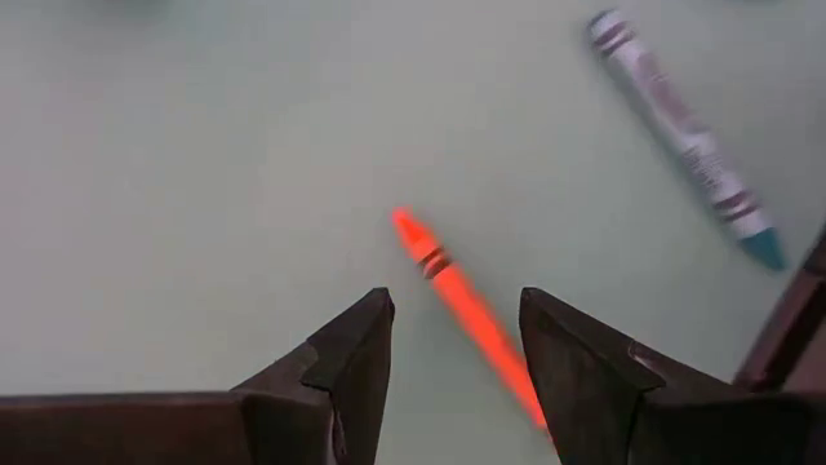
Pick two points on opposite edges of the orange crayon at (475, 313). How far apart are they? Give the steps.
True size: about 1.0 cm
Edges: (460, 326), (486, 306)
Size in pixels = sqrt((486 - 460)^2 + (326 - 306)^2) = 33 px
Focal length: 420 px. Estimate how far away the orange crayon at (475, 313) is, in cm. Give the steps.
Depth = focal length * true size / size in pixels = 420 * 1.0 / 33 = 12.7 cm
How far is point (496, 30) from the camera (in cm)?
13.1
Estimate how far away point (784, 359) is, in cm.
11.8
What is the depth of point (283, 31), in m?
0.138
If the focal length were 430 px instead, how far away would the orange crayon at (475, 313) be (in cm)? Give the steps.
Depth = focal length * true size / size in pixels = 430 * 1.0 / 33 = 13.0 cm
